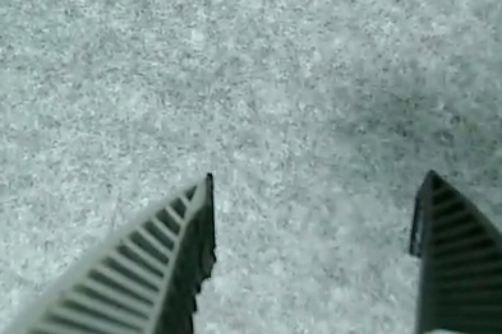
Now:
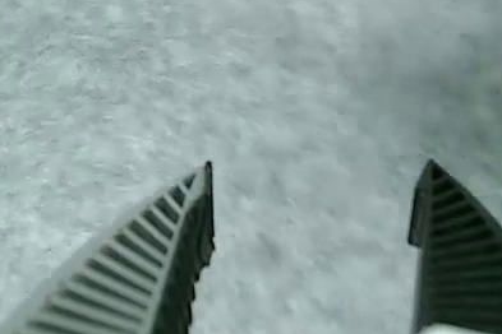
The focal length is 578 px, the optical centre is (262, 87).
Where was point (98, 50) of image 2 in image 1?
[169, 78]
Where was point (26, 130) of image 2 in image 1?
[73, 164]
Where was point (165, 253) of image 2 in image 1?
on the gripper
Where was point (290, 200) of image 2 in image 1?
[387, 287]
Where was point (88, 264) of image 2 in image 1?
on the gripper
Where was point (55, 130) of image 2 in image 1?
[108, 168]
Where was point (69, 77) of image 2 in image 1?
[131, 106]
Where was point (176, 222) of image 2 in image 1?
on the gripper
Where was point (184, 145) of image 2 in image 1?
[263, 205]
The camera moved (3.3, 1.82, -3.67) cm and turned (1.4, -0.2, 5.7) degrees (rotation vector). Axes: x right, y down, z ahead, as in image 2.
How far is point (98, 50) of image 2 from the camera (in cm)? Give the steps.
Match in image 1: (169, 78)
Lens distortion: small
Without the rotation = (169, 78) rotated by (-1.4, 0.2, -5.7) degrees = (171, 101)
Parallax in x = 171 − 98 = 73 px
Pixels from centre = 171 − 262 = -91 px
Depth = (focal length × move right − pixels from centre × move ahead) ÷ parallax = (578 × 3.3 − (-91) × (-3.67)) ÷ 73 = (1907.4 − 333.97) ÷ 73 = 1573.43 ÷ 73 = 21.6 cm
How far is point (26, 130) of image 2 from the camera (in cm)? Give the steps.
Match in image 1: (73, 164)
Lens distortion: small
Without the rotation = (73, 164) rotated by (-1.4, 0.2, -5.7) degrees = (84, 197)
Parallax in y = 197 − 130 = 67 px
Pixels from centre = 197 − 87 = 110 px
Depth = (focal length × move down − pixels from centre × move ahead) ÷ parallax = (578 × 1.82 − 110 × (-3.67)) ÷ 67 = (1051.96 − (-403.7)) ÷ 67 = 1455.66 ÷ 67 = 21.7 cm
